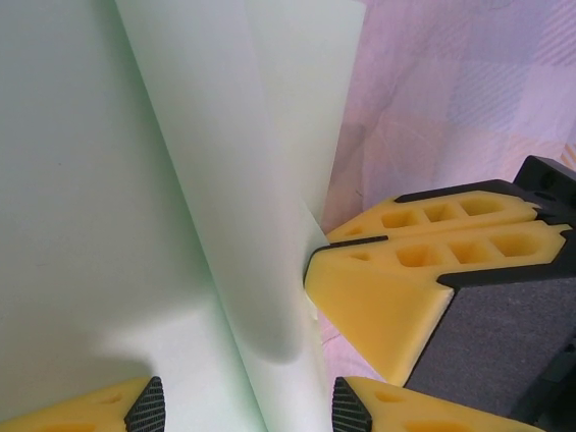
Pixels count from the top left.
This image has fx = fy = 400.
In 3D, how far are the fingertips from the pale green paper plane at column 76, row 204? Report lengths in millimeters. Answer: 58
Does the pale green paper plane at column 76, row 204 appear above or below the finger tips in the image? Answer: above
